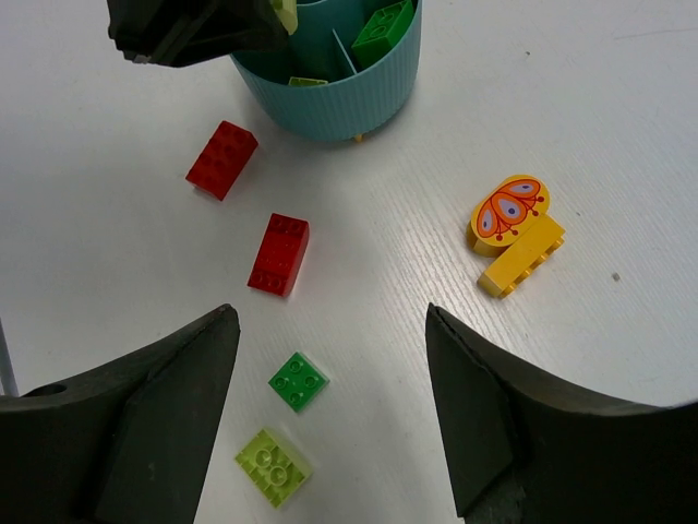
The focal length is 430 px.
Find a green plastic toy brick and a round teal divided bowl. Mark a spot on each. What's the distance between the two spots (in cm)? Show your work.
Green plastic toy brick: pixel (269, 461), depth: about 30.2 cm
Round teal divided bowl: pixel (340, 109), depth: about 31.1 cm
Difference across the image: about 25.7 cm
Depth difference = 31.1 - 30.2 = 0.9 cm
Total distance = sqrt(difference across the image^2 + depth difference^2) = sqrt(25.7^2 + 0.9^2) = 25.7 cm
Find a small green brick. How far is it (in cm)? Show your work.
Location: (297, 382)
Edges: (282, 366), (313, 397)
Apparent span = sqrt((313 - 282)^2 + (397 - 366)^2) = 44 px
True span: about 3.2 cm
Depth = focal length * true span / apparent span = 430 * 3.2 / 44 = 31.3 cm
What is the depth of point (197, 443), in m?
0.112
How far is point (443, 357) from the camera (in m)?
0.124
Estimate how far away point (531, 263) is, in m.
0.302
